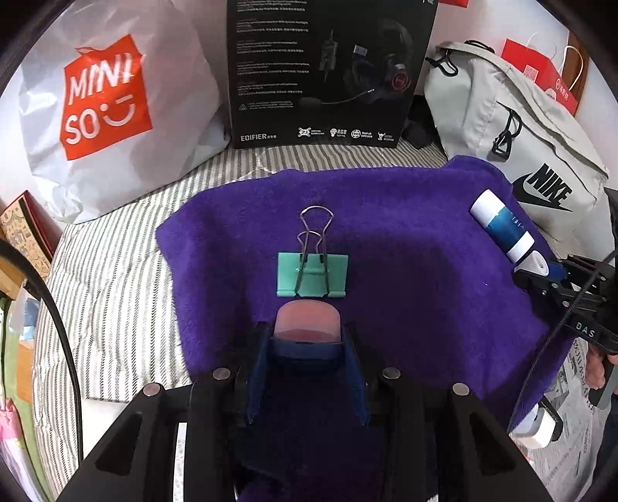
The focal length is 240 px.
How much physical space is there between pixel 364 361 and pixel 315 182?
0.12 m

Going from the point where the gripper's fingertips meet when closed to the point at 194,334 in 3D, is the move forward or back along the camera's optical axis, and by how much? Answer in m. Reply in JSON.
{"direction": "back", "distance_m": 0.033}

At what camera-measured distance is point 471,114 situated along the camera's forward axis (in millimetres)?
187

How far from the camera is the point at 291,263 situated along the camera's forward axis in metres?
0.14

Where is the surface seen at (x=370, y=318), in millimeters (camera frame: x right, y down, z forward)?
(40, 31, 140)

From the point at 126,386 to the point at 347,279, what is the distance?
6.52 inches

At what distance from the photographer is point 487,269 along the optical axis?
16.8cm

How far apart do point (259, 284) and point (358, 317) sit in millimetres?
64

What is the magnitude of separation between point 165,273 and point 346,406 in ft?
0.49

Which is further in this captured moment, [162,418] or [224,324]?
[224,324]

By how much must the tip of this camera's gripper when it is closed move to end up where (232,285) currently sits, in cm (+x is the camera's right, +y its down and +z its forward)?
(-4.3, -2.5, 0.4)

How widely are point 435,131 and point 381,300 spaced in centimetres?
30.4

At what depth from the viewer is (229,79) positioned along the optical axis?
0.17 m

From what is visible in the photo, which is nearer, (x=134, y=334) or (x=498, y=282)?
(x=134, y=334)

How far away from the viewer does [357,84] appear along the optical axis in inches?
7.56

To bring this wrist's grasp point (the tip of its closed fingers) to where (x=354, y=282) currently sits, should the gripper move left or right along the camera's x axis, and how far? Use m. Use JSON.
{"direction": "right", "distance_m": 0.032}

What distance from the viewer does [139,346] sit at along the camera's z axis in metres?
0.12

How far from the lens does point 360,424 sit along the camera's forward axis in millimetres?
106

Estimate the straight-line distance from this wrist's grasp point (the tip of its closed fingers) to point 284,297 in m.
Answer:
0.03

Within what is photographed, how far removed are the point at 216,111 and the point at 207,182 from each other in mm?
79

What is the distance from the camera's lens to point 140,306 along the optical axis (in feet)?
0.45

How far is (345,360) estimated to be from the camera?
0.10 m

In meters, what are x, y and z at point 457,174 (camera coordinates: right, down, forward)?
(0.155, -0.096, 0.193)

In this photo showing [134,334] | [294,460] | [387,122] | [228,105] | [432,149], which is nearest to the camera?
[294,460]

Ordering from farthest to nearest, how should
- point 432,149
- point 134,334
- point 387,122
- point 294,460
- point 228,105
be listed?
point 432,149 → point 387,122 → point 228,105 → point 134,334 → point 294,460

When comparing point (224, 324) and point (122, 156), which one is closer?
point (224, 324)

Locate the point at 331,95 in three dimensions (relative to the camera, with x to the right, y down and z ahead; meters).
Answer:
(0.028, -0.183, 0.202)
